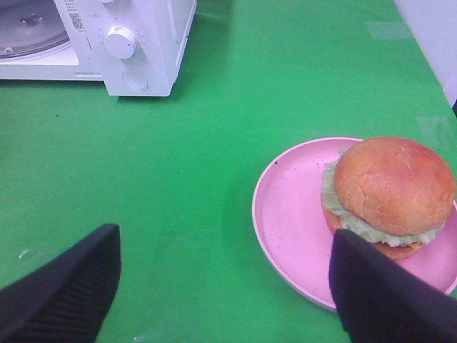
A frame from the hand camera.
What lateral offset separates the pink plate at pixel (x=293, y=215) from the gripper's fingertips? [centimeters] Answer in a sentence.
Measured sideways from the fingers, the position of the pink plate at pixel (x=293, y=215) is 7.7 centimeters to the right.
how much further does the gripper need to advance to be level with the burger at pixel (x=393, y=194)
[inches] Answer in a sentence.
Projected onto the approach axis, the distance from the fingertips to the burger at pixel (x=393, y=194) comes to 6.7 inches.
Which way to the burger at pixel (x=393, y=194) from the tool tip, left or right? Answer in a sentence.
Compared with the jaws, the burger at pixel (x=393, y=194) is off to the right.
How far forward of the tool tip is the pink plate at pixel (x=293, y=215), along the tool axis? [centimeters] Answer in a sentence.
The axial distance from the jaws to the pink plate at pixel (x=293, y=215) is 24.6 centimeters.
